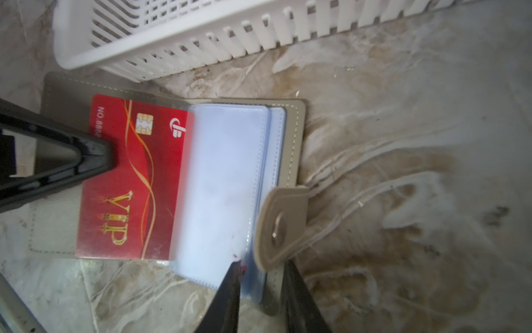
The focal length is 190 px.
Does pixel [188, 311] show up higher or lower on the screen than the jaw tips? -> lower
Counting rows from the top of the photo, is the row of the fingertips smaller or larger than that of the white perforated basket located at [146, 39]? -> larger
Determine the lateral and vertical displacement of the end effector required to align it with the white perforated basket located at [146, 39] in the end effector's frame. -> 5.7 cm to the left / 9.8 cm up
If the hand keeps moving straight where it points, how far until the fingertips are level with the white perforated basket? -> 4.4 cm
